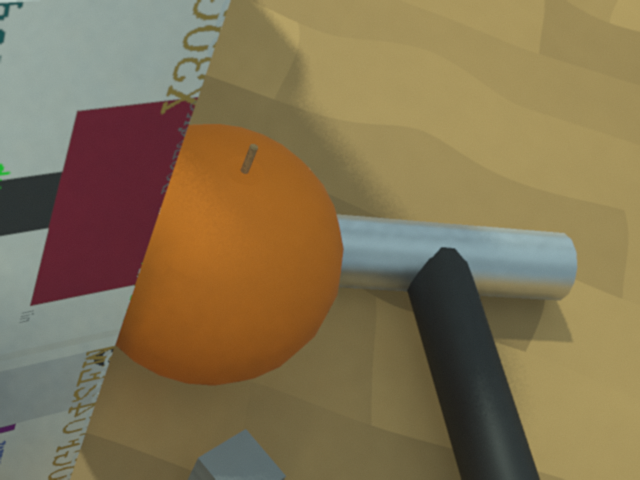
Q1. Estimate how far from the lens the hammer at pixel (459, 321) is. Measure in centimeters.
A1. Approximately 42.2 centimeters

Q2. Is the spot at pixel (515, 472) or is the spot at pixel (347, 292) the farther one from the camera?
A2. The spot at pixel (347, 292)

Q3. Say the depth of the spot at pixel (525, 300). Measure in centimeters.
A3. Approximately 47.6 centimeters

Q4. What's the camera depth reading for the spot at pixel (380, 93)? Measure in centimeters.
A4. Approximately 53.3 centimeters

